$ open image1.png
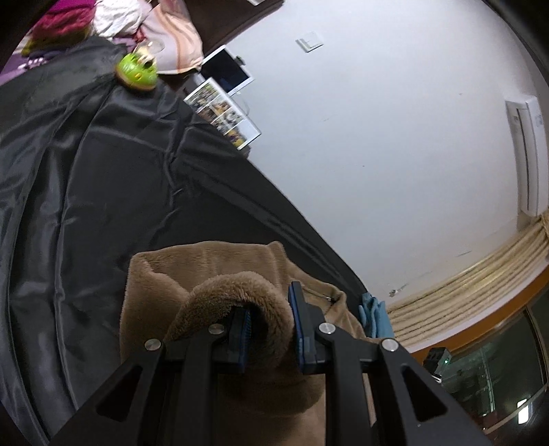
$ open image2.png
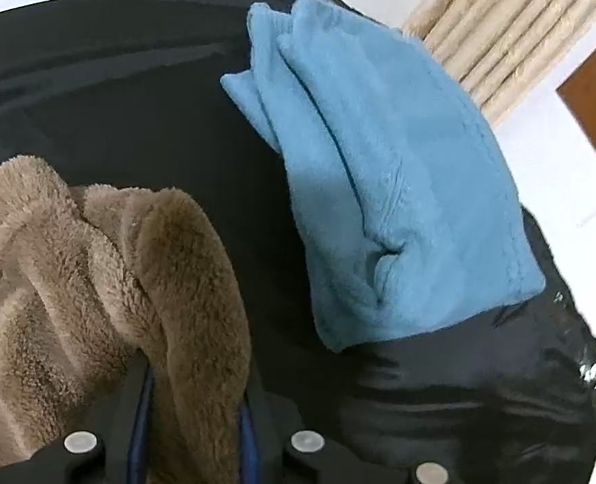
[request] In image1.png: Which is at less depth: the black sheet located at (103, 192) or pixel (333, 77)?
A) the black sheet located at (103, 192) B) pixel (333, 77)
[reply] A
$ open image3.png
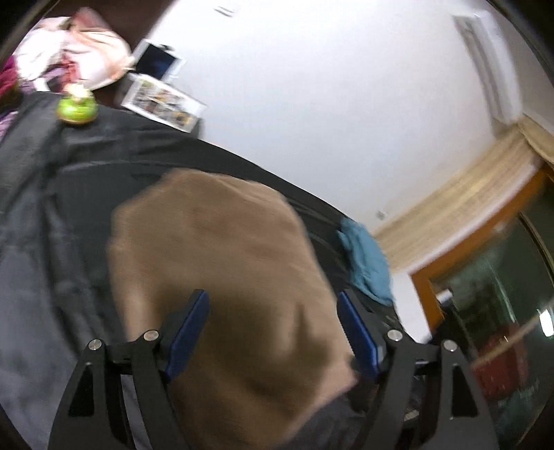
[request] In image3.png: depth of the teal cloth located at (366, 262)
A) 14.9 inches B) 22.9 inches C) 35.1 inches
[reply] B
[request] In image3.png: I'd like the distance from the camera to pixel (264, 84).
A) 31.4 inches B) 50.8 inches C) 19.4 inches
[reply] A
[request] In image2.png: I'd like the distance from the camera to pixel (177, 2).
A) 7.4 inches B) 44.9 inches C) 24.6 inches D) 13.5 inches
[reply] D
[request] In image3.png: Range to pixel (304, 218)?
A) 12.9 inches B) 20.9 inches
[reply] B
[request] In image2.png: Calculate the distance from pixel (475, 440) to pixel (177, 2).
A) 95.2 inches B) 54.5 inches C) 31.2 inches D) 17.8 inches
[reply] D
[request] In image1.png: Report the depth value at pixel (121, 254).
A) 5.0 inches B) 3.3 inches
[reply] A
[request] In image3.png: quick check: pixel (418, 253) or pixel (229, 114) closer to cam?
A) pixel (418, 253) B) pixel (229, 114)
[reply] B
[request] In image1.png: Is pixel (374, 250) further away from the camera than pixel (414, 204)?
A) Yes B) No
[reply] A
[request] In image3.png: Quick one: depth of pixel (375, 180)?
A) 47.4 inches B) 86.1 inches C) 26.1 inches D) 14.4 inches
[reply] A
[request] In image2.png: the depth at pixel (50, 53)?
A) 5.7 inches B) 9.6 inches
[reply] B
